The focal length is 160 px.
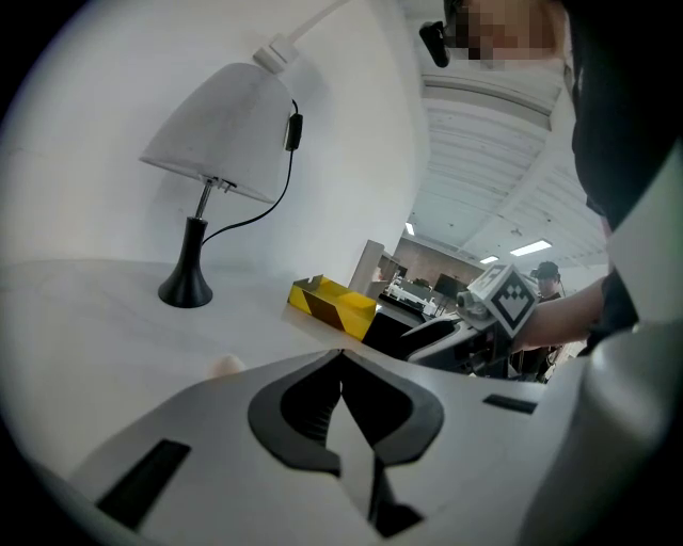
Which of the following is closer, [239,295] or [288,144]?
[288,144]

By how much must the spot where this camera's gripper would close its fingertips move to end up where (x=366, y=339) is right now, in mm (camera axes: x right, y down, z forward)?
(48, 90, 220)

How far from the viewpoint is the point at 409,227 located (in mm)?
4269

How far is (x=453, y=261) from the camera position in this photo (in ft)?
12.806

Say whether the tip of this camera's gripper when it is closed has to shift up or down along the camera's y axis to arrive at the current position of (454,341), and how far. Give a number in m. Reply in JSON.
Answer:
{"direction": "down", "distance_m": 0.028}

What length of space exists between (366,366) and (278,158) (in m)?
0.262

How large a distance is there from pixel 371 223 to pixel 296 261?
2.231 ft

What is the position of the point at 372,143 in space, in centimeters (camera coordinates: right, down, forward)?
(17.2, -68.5, 70.4)

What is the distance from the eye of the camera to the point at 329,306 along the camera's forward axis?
1.147ft

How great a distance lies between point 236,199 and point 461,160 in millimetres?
2652

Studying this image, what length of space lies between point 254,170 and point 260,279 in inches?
13.18

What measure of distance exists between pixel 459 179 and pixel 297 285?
2.983 m

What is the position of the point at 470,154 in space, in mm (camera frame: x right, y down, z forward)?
(1631, -1504, 1417)

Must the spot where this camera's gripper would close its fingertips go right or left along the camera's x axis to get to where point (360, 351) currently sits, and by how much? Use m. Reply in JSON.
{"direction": "right", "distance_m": 0.031}

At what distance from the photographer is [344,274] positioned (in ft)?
3.476

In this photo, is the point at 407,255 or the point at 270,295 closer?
the point at 270,295

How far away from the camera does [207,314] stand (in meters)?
0.214

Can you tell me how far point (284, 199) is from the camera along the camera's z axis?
1.558 ft

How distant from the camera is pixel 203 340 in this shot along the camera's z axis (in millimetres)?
166

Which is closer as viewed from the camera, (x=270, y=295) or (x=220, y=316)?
(x=220, y=316)

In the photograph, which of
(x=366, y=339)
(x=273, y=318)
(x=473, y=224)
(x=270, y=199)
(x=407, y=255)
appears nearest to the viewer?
(x=270, y=199)

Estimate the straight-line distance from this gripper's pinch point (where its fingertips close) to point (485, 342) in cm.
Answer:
17.8

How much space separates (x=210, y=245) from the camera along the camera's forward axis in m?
0.344

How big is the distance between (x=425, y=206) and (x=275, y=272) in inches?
156.89

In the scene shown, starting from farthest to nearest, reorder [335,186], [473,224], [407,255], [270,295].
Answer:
1. [407,255]
2. [473,224]
3. [335,186]
4. [270,295]

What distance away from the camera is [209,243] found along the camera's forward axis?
339mm

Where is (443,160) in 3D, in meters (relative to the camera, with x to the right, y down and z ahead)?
(1.484, -1.630, 1.807)
